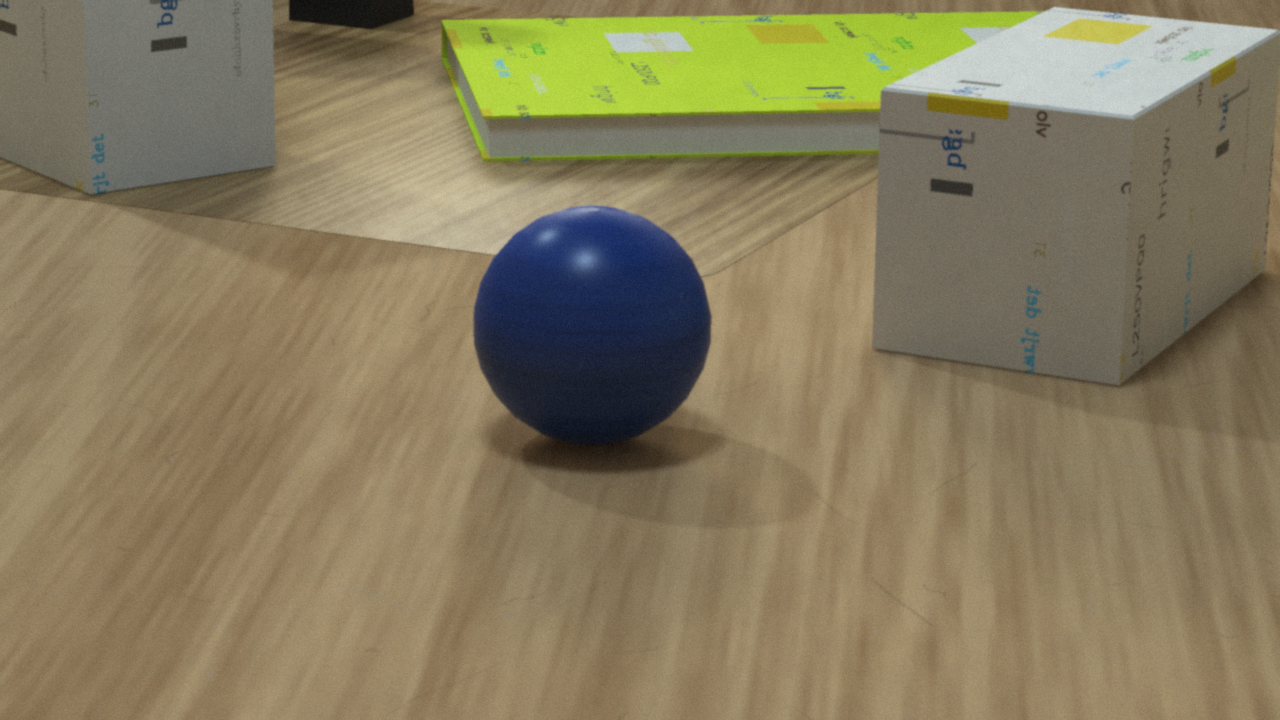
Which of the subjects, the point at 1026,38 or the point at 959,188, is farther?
the point at 1026,38

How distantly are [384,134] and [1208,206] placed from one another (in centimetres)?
32.1

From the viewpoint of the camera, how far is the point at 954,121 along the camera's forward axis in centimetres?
84.8

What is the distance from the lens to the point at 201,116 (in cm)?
103.9

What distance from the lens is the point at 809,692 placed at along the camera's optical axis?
2.137 feet

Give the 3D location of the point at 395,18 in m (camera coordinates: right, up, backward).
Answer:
(-0.095, 0.132, -1.293)

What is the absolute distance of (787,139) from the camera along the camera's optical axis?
3.561 ft

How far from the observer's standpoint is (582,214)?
0.781 metres

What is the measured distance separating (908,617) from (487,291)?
0.146m

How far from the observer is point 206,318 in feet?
2.940

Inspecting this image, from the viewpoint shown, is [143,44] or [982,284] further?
[143,44]

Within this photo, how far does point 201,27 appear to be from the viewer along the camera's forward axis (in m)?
1.031

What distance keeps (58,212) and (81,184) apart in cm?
2.4

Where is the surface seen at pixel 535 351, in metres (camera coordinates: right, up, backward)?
(-0.024, 0.002, -0.768)

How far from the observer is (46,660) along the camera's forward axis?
26.07 inches

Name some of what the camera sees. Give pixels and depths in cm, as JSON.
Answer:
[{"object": "box", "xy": [1073, 192], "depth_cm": 83.8}]

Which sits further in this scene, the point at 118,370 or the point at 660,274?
the point at 118,370

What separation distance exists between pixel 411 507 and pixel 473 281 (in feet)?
0.627
